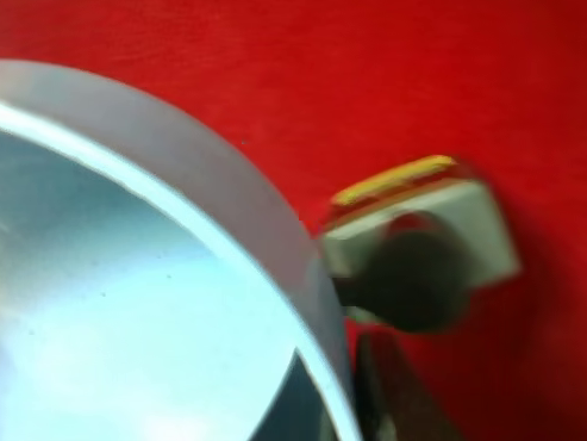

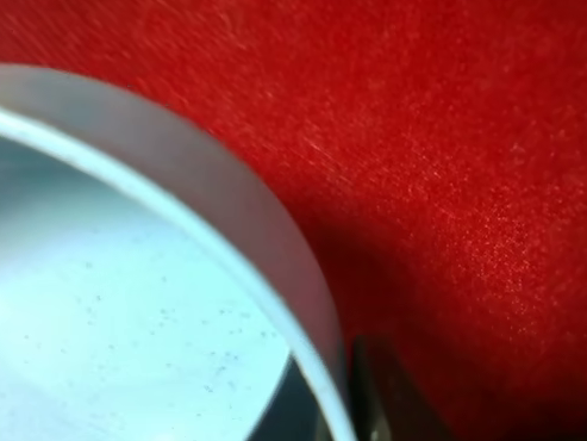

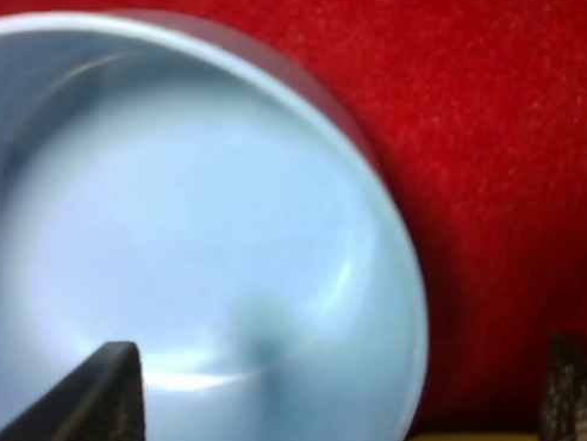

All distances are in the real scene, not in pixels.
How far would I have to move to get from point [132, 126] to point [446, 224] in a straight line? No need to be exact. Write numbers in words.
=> Eight centimetres
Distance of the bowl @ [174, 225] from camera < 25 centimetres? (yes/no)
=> Yes
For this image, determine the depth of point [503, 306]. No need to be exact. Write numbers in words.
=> Eighteen centimetres
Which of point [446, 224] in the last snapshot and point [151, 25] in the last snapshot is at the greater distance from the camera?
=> Point [446, 224] in the last snapshot
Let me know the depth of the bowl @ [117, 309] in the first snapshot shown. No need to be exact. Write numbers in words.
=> Fourteen centimetres
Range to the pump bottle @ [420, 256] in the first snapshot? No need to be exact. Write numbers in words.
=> Twenty-one centimetres
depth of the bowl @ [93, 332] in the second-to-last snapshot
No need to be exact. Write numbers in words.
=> Fifteen centimetres
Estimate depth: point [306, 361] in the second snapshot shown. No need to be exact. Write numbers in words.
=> Nine centimetres
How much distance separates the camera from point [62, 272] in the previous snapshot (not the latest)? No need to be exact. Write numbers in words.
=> Fourteen centimetres
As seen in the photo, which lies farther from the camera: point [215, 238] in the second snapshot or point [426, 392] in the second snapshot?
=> Point [426, 392] in the second snapshot
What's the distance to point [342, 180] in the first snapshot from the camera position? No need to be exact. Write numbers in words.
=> Thirty-four centimetres
